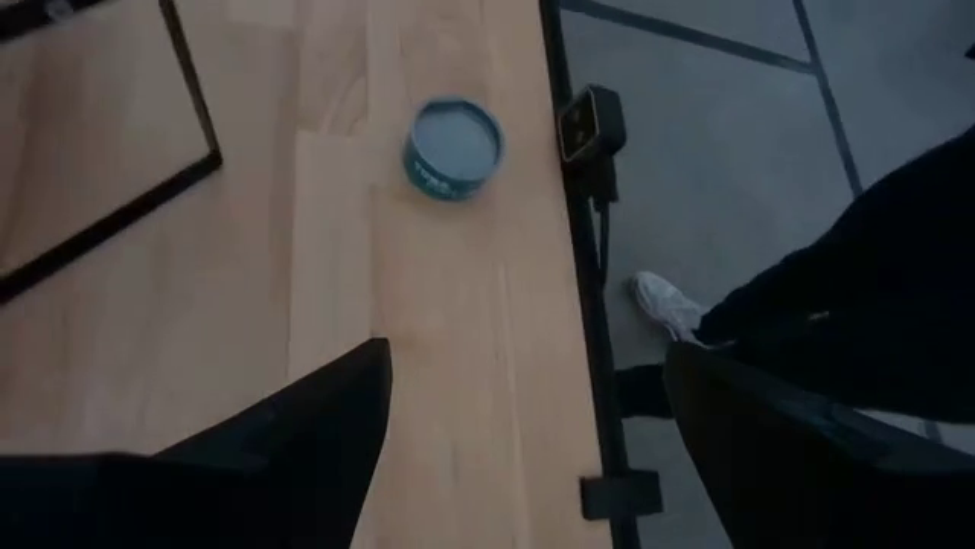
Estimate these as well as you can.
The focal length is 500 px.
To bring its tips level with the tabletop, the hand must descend 20 cm.
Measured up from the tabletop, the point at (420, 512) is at 0 cm.
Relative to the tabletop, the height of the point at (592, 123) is 5 cm.
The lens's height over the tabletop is 30 cm.
